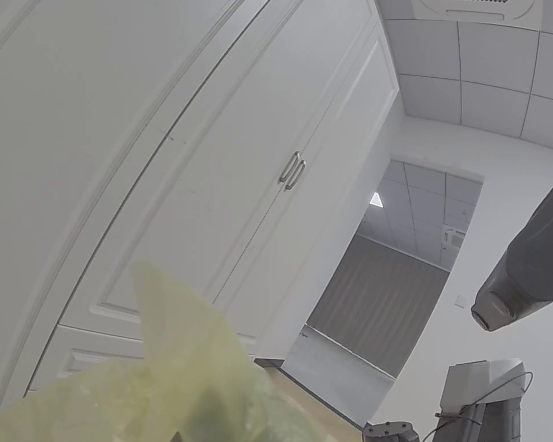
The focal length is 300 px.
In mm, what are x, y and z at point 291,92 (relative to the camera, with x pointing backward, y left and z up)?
(-764, -45, 346)

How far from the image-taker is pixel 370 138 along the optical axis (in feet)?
3.92

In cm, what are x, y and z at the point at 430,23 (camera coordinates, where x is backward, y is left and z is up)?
(-179.4, -113.7, 140.9)

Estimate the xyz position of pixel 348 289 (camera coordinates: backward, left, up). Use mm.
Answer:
(-6006, -1507, -1393)

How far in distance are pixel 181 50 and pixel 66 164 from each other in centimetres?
30.0

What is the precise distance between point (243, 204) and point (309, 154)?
0.29 metres

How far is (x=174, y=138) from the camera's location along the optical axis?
1.823 ft

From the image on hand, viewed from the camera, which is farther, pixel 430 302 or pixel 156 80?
pixel 430 302

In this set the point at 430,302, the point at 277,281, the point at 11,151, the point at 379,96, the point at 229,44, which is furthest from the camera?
the point at 430,302

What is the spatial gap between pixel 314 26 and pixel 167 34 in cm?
46.1

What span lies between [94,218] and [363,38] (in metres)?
1.01

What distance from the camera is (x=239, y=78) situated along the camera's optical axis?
62.4 centimetres

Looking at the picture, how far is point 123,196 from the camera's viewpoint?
51.1cm

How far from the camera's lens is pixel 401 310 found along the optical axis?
18.799 ft

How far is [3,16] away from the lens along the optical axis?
259 mm

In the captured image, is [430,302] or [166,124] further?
[430,302]

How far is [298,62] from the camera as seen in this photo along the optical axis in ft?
2.46

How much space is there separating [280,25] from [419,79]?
2.24 meters

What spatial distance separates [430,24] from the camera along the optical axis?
5.902 feet

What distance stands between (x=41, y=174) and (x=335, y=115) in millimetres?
851

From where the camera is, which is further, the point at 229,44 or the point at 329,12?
the point at 329,12

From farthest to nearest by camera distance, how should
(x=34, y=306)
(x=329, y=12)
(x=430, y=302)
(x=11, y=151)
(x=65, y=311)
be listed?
1. (x=430, y=302)
2. (x=329, y=12)
3. (x=65, y=311)
4. (x=34, y=306)
5. (x=11, y=151)

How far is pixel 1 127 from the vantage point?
314 millimetres
